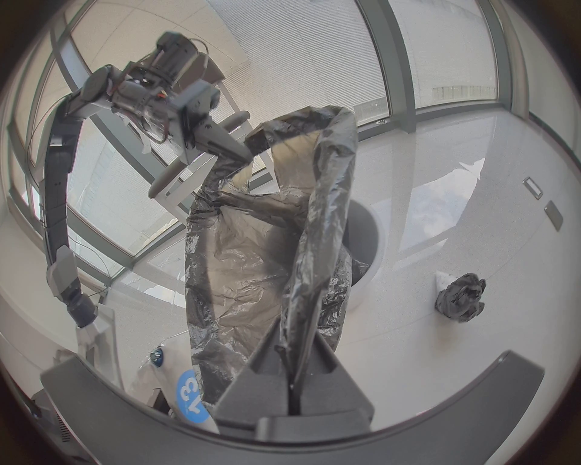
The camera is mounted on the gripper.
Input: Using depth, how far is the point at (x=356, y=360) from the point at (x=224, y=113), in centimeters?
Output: ~113.4 cm
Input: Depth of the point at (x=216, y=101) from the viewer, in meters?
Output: Approximately 0.159 m.
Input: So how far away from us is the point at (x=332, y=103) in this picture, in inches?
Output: I'd say 27.5 in.
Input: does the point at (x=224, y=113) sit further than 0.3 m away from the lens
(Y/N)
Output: Y.
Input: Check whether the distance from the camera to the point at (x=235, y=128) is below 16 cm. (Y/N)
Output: N.
